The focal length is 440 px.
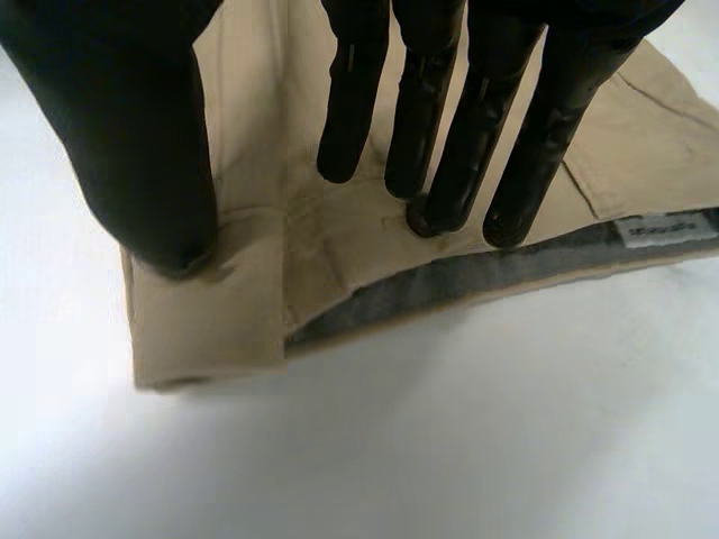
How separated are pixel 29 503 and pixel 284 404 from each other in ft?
0.236

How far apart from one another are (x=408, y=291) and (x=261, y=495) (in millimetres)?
90

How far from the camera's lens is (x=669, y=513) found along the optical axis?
157 millimetres

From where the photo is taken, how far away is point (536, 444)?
0.159m

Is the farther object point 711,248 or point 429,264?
point 711,248

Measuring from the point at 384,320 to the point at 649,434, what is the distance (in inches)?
4.49

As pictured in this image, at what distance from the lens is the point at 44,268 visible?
0.149 meters

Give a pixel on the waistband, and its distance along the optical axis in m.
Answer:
(449, 290), 0.184 m

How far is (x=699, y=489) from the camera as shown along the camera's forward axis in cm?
16.6

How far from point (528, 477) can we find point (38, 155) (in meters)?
0.218

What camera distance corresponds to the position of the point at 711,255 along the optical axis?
0.787ft

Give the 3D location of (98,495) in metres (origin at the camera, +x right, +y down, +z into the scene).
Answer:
(-0.071, 0.064, 0.122)

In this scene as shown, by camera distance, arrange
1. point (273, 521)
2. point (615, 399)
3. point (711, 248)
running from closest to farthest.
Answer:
point (273, 521) < point (615, 399) < point (711, 248)

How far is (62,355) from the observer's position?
0.449 feet

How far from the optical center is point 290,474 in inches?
5.31

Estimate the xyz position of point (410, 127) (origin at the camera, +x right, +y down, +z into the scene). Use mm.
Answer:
(17, -43, 138)

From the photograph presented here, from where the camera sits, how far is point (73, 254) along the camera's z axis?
0.154m

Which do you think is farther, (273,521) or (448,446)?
(448,446)
